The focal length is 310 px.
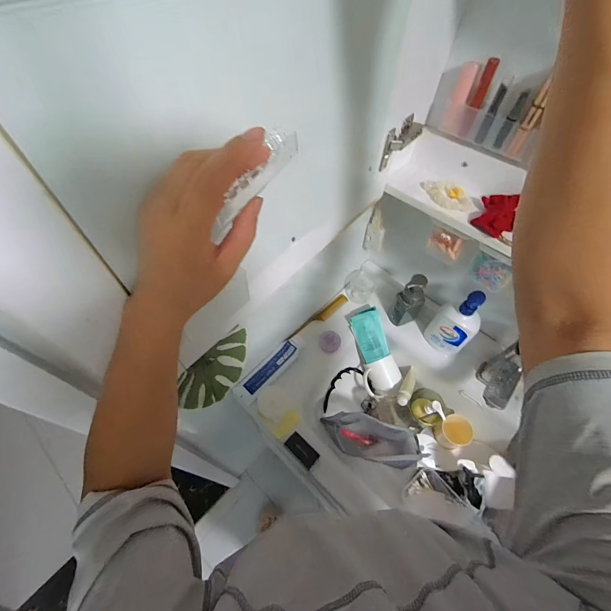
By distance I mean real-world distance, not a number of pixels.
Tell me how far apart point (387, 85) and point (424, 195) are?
0.206 metres

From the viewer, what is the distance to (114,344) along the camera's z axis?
0.249m

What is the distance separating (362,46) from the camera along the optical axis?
0.296 m

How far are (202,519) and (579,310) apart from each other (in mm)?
1624

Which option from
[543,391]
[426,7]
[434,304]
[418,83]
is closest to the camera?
[543,391]

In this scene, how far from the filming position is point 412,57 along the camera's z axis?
1.266 feet

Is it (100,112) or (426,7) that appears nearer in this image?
(100,112)

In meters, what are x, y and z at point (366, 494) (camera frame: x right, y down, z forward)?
(0.119, 0.370, 0.598)

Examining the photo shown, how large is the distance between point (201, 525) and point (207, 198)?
1632 millimetres

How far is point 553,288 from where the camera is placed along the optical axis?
0.217 meters

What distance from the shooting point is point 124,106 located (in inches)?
6.28

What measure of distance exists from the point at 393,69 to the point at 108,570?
21.77 inches

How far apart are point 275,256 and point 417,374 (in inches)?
23.19

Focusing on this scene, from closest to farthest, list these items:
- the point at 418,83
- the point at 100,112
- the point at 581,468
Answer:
the point at 100,112
the point at 581,468
the point at 418,83

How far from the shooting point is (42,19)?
127 mm

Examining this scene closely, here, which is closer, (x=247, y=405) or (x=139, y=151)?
(x=139, y=151)

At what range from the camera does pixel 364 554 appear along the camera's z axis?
0.252m

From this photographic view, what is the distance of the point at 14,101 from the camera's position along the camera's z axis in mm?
132

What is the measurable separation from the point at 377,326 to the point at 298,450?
0.348 m

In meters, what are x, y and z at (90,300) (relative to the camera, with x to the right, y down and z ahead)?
(-0.154, -0.004, 0.220)

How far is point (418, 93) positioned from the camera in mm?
470

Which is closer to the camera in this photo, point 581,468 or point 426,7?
point 581,468

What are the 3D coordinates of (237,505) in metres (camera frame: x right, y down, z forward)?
(-0.305, 0.900, 1.380)
